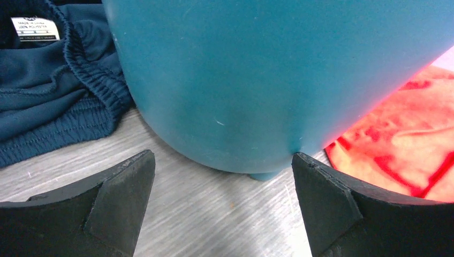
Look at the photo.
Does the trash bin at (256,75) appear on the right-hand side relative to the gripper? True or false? True.
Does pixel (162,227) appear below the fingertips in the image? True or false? True.
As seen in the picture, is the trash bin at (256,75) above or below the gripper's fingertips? Above.
